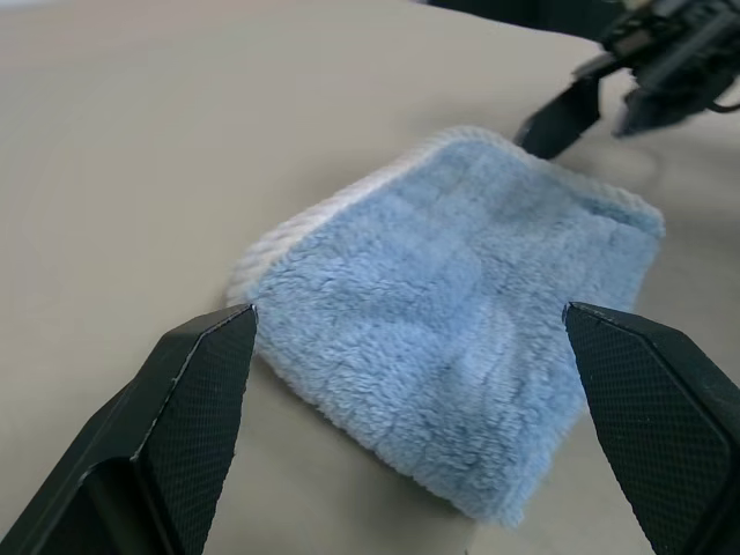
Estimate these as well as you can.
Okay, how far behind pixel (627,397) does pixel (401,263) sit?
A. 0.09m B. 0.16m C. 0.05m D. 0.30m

A

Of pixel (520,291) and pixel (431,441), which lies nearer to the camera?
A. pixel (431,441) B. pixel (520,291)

A

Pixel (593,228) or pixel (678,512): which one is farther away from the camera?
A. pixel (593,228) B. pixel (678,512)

A

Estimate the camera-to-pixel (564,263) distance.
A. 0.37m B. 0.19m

B

